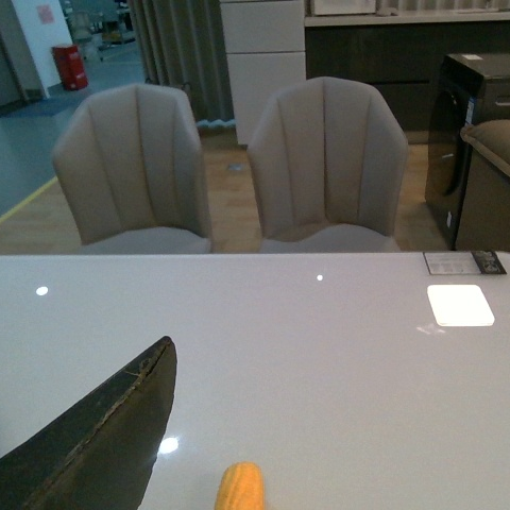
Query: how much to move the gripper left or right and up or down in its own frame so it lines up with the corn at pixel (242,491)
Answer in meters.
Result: Left by 0.073 m and down by 0.298 m.
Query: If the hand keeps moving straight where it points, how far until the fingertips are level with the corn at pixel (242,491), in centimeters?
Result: Approximately 14.6 cm.
